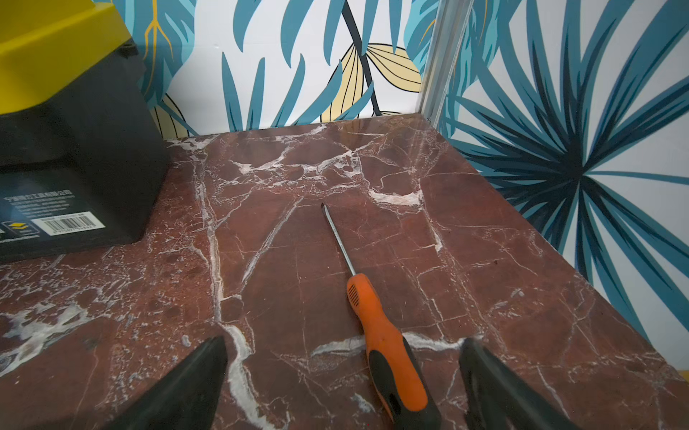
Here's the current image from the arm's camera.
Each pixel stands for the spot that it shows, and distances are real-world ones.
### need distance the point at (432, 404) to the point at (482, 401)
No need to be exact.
0.07 m

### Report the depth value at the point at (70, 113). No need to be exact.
0.16 m

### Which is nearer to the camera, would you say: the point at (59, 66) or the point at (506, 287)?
the point at (59, 66)

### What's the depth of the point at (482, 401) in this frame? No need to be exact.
0.08 m

